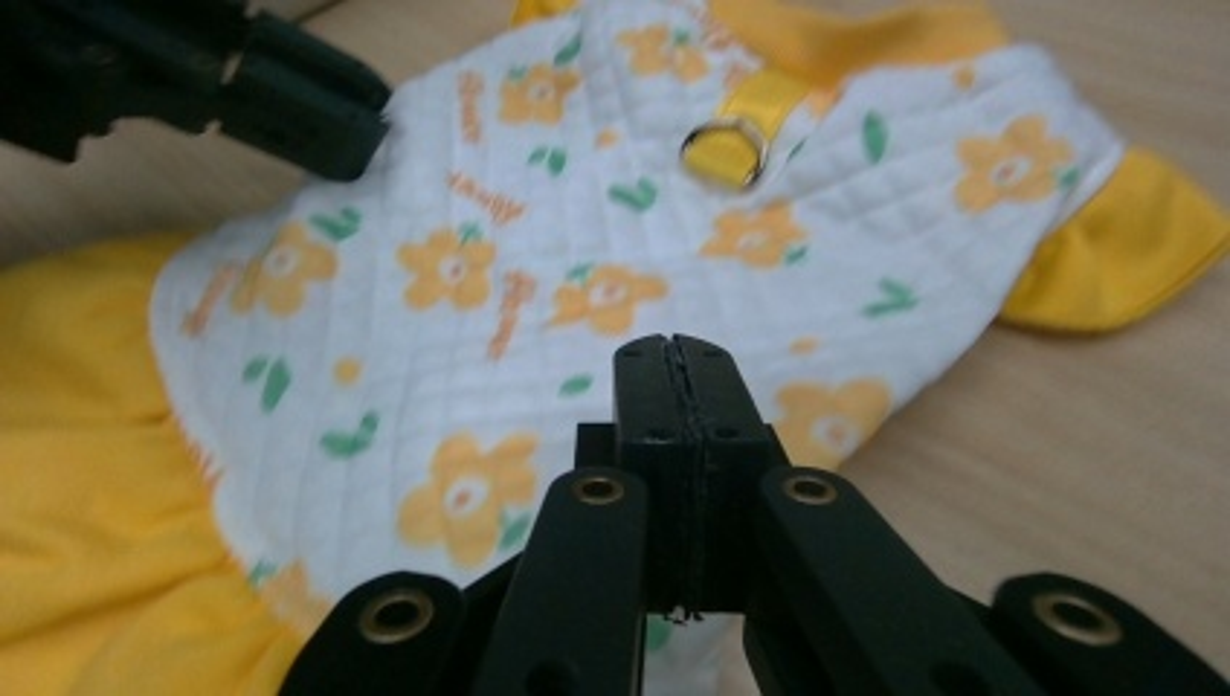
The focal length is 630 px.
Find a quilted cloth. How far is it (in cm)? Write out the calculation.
Pixel: (395, 320)
Edge pixels: (176, 405), (1090, 113)
Apparent size = √((1090 - 176)² + (405 - 113)²) = 960 px
Physical size ≈ 25.0 cm
Distance from the camera = focal length · physical size / apparent size = 630 · 25.0 / 960 = 16.4 cm
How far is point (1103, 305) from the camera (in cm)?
15.3
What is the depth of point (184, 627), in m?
0.125
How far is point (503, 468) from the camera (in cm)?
13.2
